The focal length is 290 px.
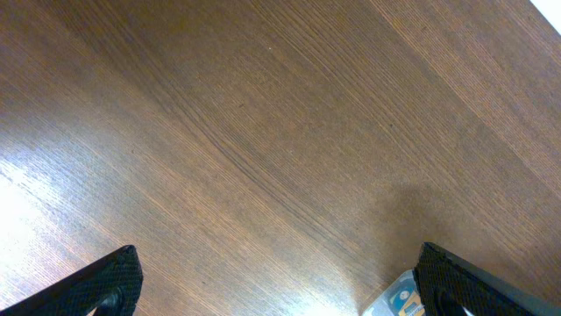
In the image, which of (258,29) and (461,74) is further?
(461,74)

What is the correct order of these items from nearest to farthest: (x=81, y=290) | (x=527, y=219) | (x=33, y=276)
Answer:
1. (x=81, y=290)
2. (x=33, y=276)
3. (x=527, y=219)

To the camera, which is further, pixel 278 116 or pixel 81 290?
pixel 278 116

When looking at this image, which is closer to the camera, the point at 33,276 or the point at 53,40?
the point at 53,40

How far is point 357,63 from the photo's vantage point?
36.9 cm

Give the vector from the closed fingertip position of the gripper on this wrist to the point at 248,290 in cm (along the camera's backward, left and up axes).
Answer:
(-30.1, 4.5, -15.0)

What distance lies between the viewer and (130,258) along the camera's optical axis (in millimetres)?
89

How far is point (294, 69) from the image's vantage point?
36.5cm

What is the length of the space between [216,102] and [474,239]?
409 mm

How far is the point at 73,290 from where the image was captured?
65 millimetres

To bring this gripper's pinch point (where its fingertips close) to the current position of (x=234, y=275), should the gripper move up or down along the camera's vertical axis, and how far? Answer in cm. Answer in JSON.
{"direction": "down", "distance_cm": 12.7}

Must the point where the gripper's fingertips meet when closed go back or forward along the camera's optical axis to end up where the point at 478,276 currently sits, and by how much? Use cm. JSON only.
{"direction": "back", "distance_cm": 2.6}

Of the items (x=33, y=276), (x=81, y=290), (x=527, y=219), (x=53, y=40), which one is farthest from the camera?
(x=527, y=219)

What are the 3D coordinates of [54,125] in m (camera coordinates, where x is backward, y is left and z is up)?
(-0.356, 0.286, 0.042)

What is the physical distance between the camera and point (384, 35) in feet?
1.207

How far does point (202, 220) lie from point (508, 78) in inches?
18.25

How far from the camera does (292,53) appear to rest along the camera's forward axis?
0.363 metres

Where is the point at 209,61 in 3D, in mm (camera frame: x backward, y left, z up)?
(-358, 91, 122)

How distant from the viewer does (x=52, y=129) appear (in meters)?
0.356

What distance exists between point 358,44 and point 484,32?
178 mm

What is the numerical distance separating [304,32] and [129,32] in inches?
8.58

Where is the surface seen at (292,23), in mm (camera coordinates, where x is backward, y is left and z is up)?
(-359, -14, 171)

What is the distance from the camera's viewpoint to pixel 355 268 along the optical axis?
0.401m

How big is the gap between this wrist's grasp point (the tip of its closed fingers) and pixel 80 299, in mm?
55

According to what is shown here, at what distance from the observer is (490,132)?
396 millimetres

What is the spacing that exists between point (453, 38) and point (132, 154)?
0.452 m

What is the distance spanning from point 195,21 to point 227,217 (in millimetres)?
253
